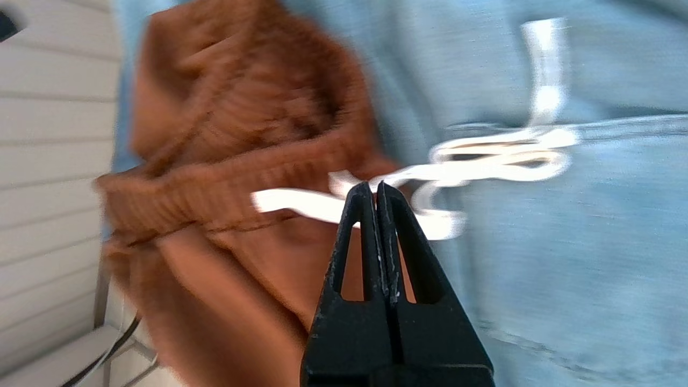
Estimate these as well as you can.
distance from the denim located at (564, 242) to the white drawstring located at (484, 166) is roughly 0.06 m
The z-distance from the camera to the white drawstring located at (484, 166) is 0.17 m.
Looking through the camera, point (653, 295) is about 0.16 m away.
